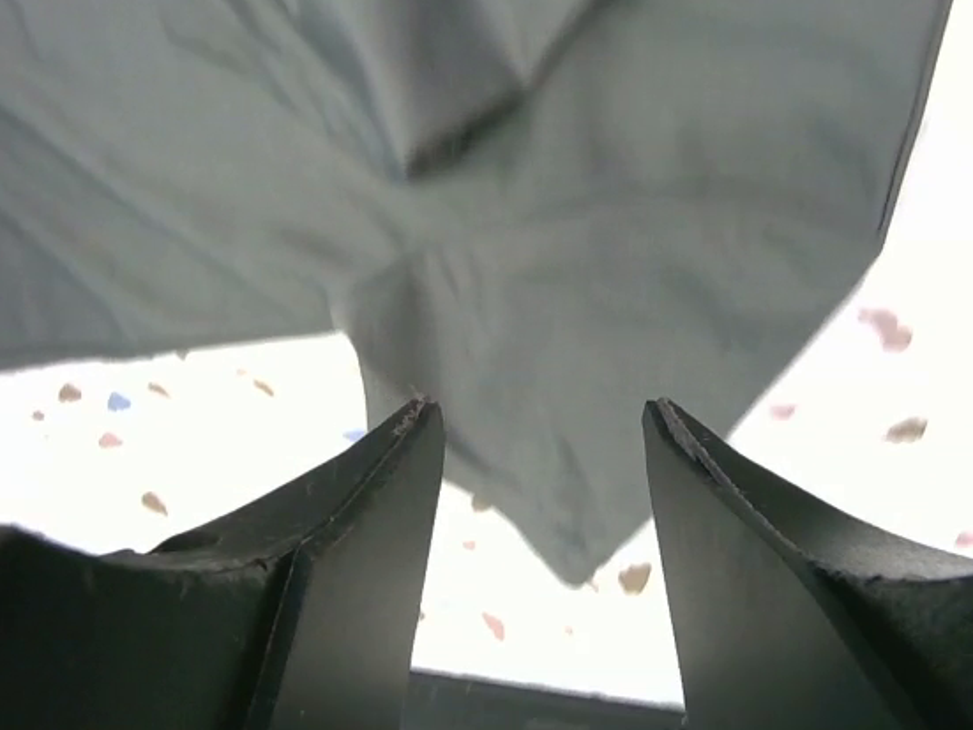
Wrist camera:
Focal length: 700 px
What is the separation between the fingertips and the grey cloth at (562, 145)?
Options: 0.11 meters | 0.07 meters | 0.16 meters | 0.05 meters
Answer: 0.11 meters
